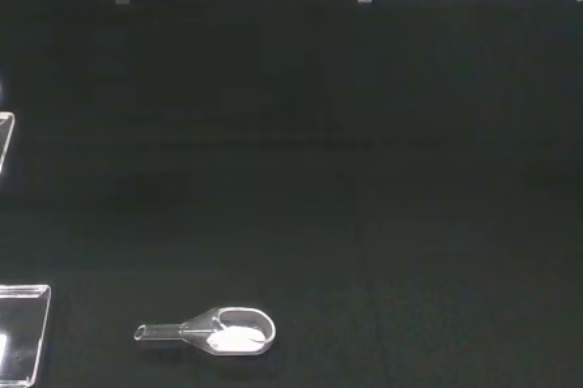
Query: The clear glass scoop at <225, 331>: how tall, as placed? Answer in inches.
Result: 0.7 inches
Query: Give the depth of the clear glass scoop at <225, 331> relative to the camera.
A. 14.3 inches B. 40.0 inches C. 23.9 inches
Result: C. 23.9 inches
